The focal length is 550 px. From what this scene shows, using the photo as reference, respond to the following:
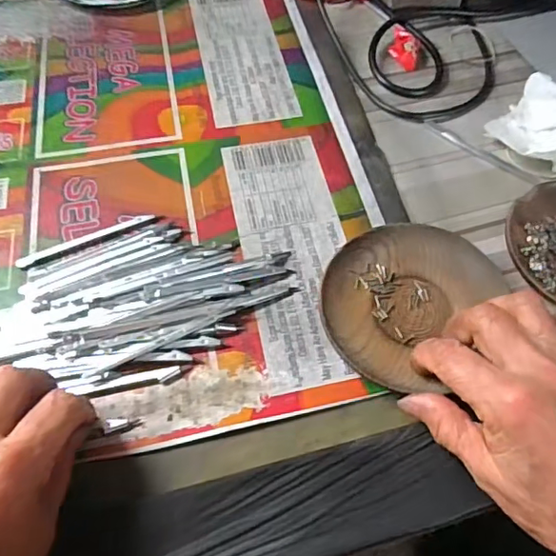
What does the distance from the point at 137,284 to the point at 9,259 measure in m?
0.10

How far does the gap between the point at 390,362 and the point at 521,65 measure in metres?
0.34

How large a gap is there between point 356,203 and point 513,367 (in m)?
0.18

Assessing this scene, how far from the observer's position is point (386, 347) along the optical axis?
0.32 metres

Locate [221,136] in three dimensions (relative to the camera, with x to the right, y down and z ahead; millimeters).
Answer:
(-45, -112, 434)

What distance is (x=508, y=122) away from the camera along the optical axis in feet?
1.44

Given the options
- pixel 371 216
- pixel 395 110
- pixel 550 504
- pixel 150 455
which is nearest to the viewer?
pixel 550 504

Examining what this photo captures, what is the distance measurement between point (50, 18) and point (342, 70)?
0.28m

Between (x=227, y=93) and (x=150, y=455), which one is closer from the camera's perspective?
(x=150, y=455)

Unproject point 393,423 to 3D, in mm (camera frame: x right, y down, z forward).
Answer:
(65, 82, 310)

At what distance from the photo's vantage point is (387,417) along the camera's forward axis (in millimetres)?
310

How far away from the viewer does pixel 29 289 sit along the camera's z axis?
0.35 metres

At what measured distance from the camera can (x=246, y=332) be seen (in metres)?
0.34

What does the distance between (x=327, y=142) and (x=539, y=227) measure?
0.17 meters

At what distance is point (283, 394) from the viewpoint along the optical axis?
0.31m

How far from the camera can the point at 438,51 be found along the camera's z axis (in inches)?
19.51

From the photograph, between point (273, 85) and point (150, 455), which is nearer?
point (150, 455)

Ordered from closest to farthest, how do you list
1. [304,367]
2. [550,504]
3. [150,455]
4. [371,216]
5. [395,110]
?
[550,504] → [150,455] → [304,367] → [371,216] → [395,110]

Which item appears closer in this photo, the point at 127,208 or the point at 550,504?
the point at 550,504

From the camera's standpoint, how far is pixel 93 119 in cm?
44.4

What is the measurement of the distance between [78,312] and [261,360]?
111 millimetres

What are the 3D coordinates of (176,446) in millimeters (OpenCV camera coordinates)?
(-53, 88, 299)

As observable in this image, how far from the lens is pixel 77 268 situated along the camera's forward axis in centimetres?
35.7
